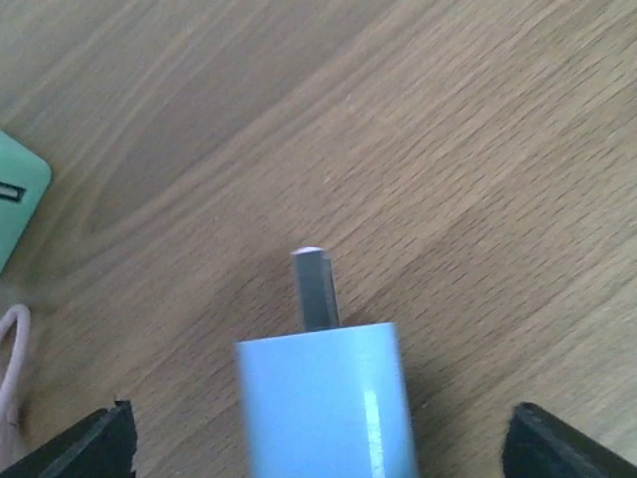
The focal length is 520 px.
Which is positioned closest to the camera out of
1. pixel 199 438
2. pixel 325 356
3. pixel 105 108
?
pixel 325 356

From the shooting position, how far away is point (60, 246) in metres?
0.146

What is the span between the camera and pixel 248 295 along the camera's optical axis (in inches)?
5.09

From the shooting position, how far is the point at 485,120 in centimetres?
12.0

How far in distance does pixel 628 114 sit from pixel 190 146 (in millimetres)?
104

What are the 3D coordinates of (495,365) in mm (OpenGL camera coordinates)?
(38, -27, -112)

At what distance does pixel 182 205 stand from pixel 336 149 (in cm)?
4.3

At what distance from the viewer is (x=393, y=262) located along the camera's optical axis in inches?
4.77

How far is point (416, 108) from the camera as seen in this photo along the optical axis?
12.5 cm

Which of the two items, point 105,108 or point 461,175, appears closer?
point 461,175

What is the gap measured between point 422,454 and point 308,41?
0.340ft

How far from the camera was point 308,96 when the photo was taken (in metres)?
0.132

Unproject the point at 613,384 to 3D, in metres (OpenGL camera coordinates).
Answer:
(0.061, -0.030, -0.106)

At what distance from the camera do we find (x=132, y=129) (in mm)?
145

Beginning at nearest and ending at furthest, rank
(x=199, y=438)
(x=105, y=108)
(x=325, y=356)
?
1. (x=325, y=356)
2. (x=199, y=438)
3. (x=105, y=108)

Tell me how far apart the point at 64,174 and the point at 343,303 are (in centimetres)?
9.0

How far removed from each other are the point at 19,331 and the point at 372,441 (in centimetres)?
10.1

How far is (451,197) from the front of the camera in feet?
0.393

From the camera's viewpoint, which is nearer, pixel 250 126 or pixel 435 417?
pixel 435 417

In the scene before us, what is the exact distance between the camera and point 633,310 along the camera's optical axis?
0.107 metres

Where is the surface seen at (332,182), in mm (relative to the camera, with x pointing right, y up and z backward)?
(3, 14, -128)

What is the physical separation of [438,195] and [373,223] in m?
0.016

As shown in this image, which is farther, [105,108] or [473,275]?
[105,108]
